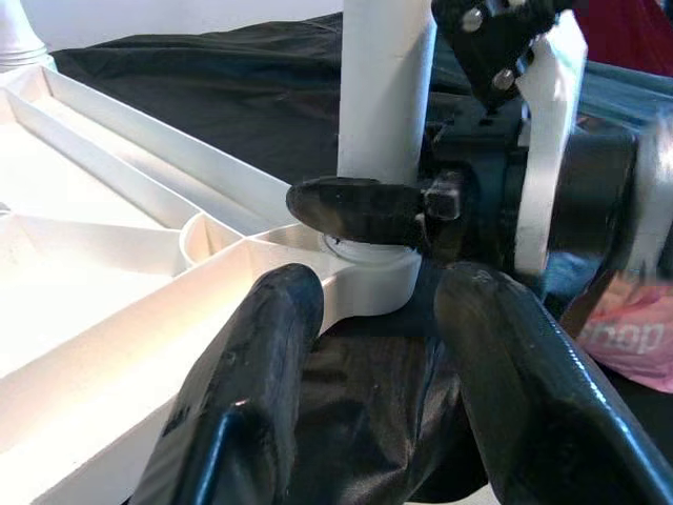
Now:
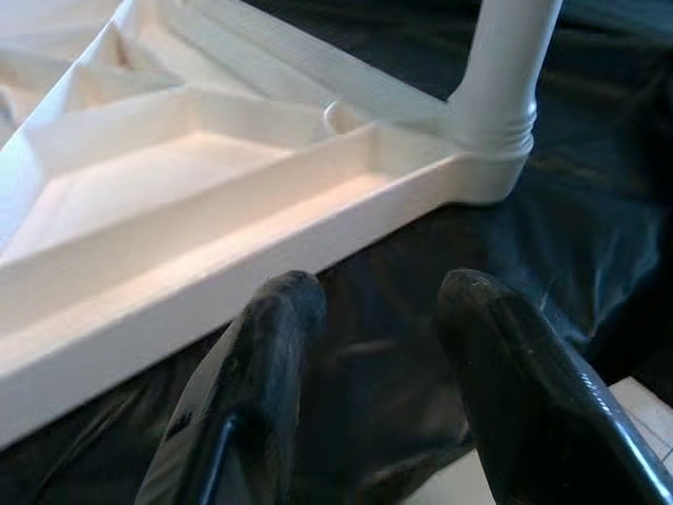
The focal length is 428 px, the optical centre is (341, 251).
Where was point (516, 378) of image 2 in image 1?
on the gripper
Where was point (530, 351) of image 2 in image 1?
on the gripper
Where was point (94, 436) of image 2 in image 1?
out of view
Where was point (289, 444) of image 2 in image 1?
on the gripper
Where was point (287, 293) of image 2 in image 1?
on the gripper
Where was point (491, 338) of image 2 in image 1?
on the gripper
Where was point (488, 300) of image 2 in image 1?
on the gripper
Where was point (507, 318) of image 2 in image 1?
on the gripper
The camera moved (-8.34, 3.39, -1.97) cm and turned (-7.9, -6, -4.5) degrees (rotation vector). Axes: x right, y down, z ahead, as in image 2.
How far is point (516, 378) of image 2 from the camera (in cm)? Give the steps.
In image 1: it moves with the camera, so can't triangulate
Depth by eye ≈ 6.5 cm
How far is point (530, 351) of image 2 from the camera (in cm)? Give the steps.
In image 1: it moves with the camera, so can't triangulate
Depth by eye ≈ 6.4 cm
